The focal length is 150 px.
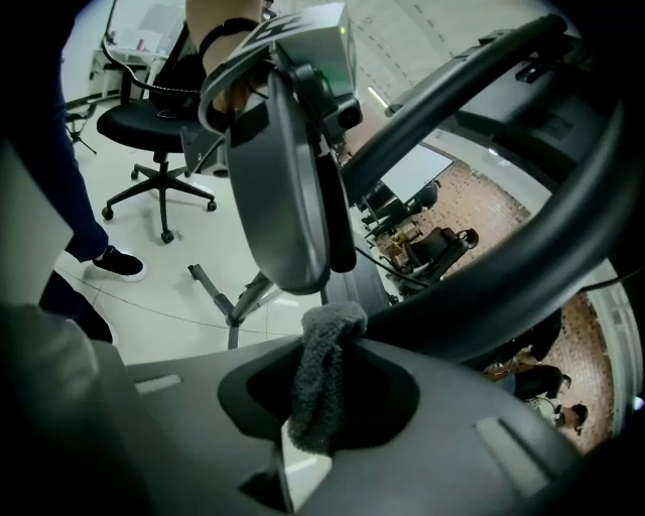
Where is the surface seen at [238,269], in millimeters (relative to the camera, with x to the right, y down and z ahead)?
(-490, 68, 813)

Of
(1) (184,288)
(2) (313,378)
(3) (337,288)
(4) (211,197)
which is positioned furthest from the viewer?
(4) (211,197)

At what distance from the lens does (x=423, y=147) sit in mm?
1982

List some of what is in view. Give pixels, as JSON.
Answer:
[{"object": "grey cloth", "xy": [321, 378]}, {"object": "pole", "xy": [504, 263]}]

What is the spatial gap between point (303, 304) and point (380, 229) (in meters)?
2.46

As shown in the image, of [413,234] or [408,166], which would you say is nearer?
[408,166]

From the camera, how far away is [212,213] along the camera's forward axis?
0.90 metres

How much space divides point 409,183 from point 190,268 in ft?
8.93

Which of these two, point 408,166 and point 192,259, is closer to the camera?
point 192,259

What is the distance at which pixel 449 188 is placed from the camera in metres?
2.45

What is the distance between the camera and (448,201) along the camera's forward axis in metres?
2.44

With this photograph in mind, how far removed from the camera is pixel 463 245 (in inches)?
40.57

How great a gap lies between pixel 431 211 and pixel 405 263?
125.3 cm

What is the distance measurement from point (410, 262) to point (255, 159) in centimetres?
285.7

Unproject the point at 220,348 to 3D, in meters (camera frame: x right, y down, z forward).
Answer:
(-0.443, 0.390, 0.525)

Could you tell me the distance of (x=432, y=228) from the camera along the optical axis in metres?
2.60

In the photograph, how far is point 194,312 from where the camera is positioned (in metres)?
0.54

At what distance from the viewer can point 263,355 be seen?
6.5cm
